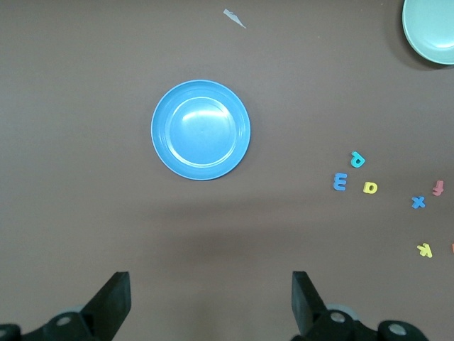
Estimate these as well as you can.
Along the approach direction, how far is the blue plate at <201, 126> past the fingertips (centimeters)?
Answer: 40.9 cm
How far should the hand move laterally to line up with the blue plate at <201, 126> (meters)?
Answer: left: 0.048 m
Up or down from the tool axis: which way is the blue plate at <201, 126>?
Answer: up
